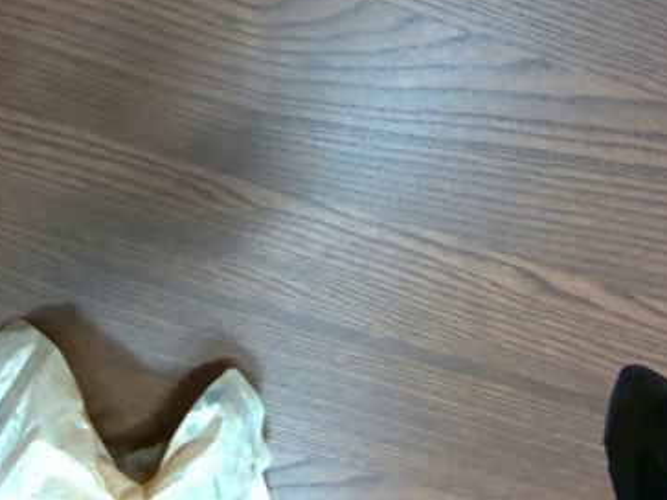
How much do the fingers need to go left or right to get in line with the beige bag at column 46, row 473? Estimate: 125 millimetres to the left.
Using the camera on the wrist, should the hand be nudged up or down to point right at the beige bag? Nudge it down.
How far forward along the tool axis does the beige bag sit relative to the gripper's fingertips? Looks like 142 millimetres.
